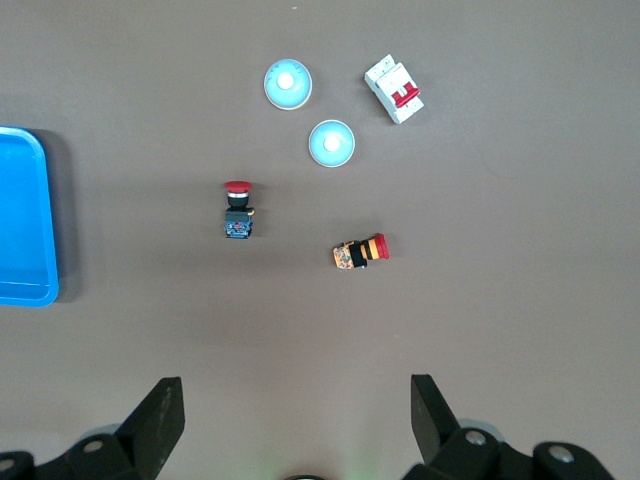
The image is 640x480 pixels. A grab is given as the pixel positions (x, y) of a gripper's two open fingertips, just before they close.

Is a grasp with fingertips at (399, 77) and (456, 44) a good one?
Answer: No

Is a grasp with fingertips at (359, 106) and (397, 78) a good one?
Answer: No

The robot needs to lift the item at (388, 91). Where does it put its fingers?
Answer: [[376, 103], [413, 74]]

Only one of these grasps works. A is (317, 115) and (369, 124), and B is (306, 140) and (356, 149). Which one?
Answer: B

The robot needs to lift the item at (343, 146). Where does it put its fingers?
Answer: [[307, 160], [357, 127]]

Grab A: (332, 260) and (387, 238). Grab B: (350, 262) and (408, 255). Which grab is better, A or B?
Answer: A

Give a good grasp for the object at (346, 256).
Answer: [[355, 233], [365, 268]]

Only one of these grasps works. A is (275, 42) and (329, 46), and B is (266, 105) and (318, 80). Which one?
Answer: B

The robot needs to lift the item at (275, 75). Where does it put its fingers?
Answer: [[265, 105], [313, 65]]

